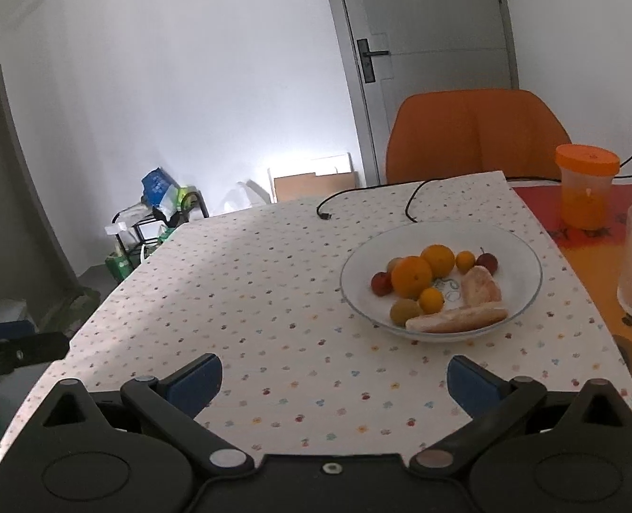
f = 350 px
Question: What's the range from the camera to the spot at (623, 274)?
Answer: 26.1cm

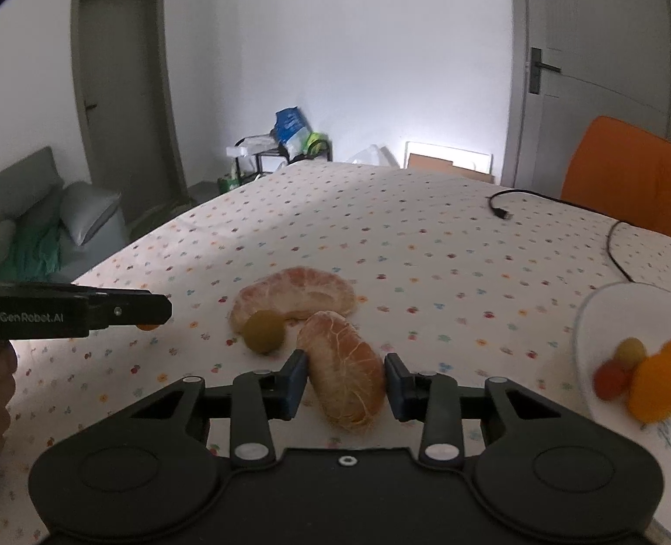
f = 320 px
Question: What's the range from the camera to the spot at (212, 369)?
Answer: 18.6cm

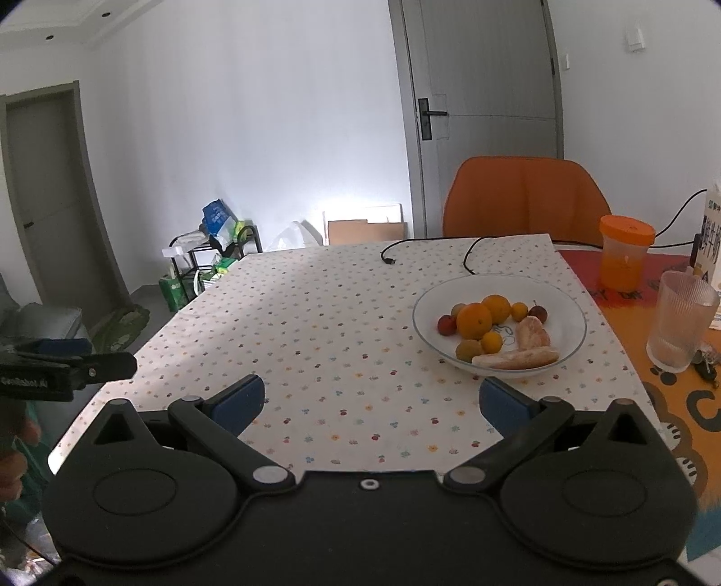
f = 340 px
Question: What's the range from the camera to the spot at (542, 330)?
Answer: 34.5cm

